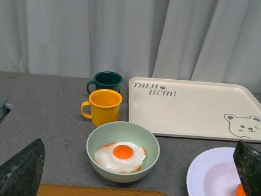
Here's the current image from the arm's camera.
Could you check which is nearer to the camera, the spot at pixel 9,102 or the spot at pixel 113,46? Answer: The spot at pixel 9,102.
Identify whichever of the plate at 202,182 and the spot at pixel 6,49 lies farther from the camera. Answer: The spot at pixel 6,49.
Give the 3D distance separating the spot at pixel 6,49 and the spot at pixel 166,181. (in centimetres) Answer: About 62.7 cm.
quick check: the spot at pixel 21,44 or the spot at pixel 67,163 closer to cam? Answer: The spot at pixel 67,163.
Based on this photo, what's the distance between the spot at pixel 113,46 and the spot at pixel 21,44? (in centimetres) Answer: About 30.0 cm.
